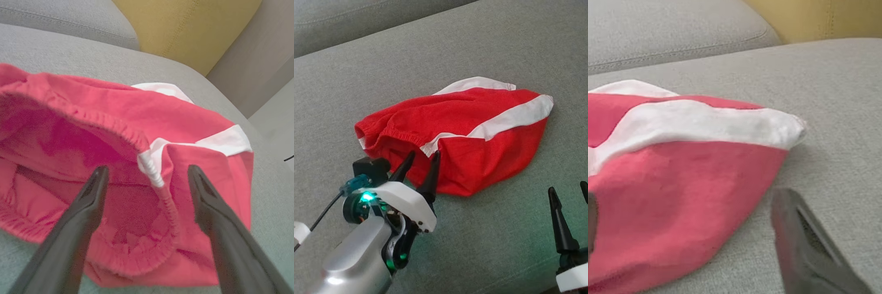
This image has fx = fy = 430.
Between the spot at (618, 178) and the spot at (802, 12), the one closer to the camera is the spot at (618, 178).
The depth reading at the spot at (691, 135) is two hundred thirty-four millimetres.
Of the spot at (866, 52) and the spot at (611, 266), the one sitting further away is the spot at (866, 52).
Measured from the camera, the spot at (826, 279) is seventy-nine millimetres away.
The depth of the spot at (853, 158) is two hundred ninety-three millimetres.
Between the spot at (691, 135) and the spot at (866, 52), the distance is three hundred fifteen millimetres.
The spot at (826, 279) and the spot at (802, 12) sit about six hundred fifty-nine millimetres from each other.
